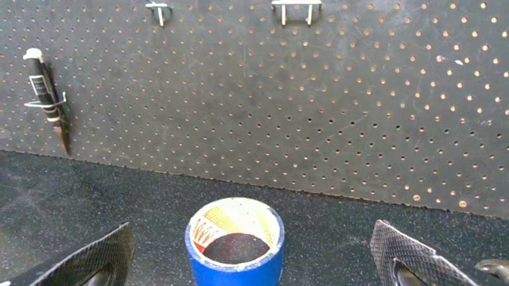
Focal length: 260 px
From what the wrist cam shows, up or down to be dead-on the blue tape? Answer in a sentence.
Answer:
In this camera frame, the fingers aim at the blue tape once they move down.
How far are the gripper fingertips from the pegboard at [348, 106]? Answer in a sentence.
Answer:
Right now, the pegboard is 255 mm from the gripper tips.
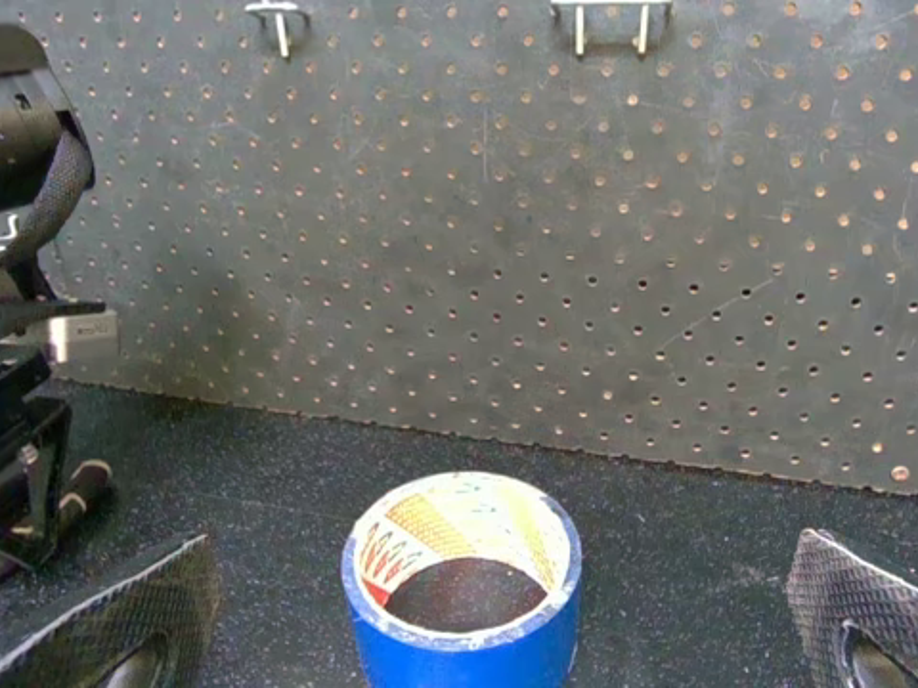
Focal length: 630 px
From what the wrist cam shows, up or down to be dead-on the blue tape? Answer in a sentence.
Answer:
In this camera frame, the fingers aim at the blue tape once they move down.
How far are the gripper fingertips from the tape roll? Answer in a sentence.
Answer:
Right now, the tape roll is 200 mm from the gripper tips.
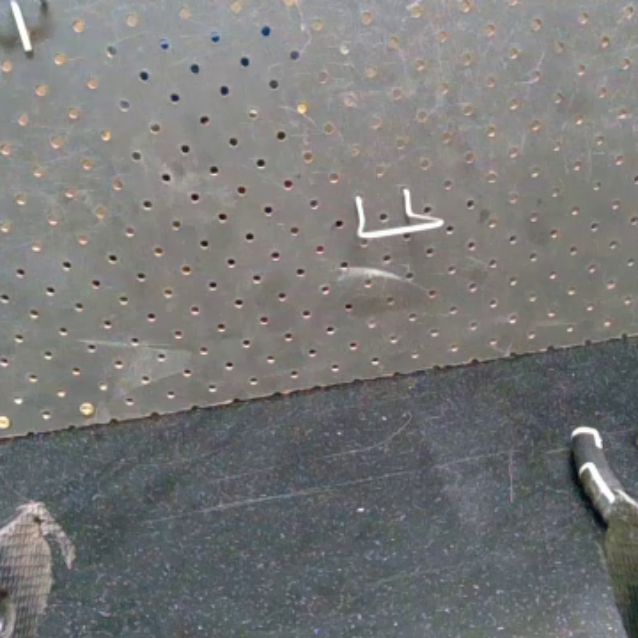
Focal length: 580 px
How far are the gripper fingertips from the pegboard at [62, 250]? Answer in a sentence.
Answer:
Right now, the pegboard is 272 mm from the gripper tips.
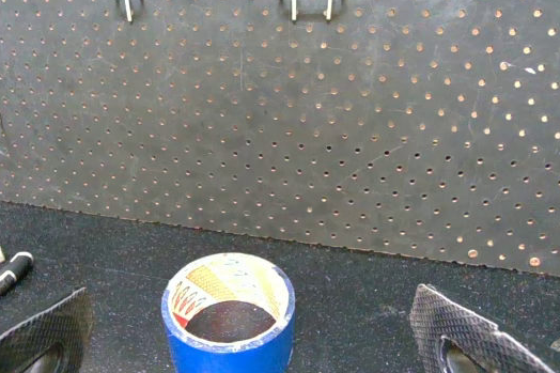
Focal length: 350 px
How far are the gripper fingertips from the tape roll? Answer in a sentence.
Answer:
Right now, the tape roll is 202 mm from the gripper tips.
